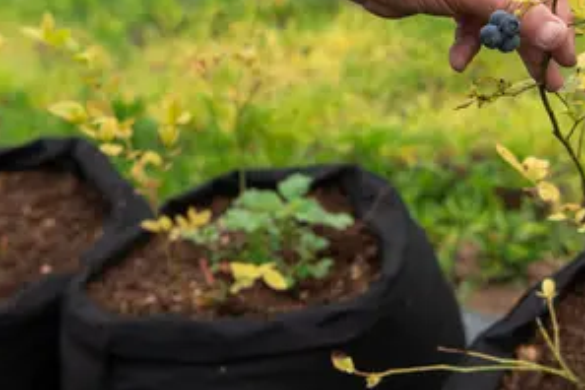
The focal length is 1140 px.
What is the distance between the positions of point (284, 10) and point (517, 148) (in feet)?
5.41

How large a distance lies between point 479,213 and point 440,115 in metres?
0.53

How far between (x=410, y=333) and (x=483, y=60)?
1611 mm

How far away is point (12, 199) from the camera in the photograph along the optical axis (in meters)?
2.37

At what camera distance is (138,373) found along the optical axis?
169 centimetres

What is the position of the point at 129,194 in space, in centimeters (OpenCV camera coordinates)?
(-31, 0, 221)

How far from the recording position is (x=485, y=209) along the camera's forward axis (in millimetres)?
2567

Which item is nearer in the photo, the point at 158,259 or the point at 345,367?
the point at 345,367

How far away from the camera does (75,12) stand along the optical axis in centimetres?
458

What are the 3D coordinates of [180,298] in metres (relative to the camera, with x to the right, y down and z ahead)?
(-0.17, 0.16, 1.80)

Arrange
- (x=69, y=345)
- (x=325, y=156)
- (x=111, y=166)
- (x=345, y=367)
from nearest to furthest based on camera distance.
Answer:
(x=345, y=367)
(x=69, y=345)
(x=111, y=166)
(x=325, y=156)

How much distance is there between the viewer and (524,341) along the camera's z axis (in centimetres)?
151

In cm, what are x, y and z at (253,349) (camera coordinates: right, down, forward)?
(-5, 22, 163)

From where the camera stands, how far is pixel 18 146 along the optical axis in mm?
2505

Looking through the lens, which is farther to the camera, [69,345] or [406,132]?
[406,132]

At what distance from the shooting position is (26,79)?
3.82 metres

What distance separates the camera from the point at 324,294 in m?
1.79

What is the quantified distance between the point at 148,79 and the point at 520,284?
1.63 meters

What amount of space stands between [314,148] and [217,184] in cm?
88

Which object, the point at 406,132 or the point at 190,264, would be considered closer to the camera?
the point at 190,264

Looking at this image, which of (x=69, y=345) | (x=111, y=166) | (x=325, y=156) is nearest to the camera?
(x=69, y=345)

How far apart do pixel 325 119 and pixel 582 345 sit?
1705 mm

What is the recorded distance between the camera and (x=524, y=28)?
107 cm
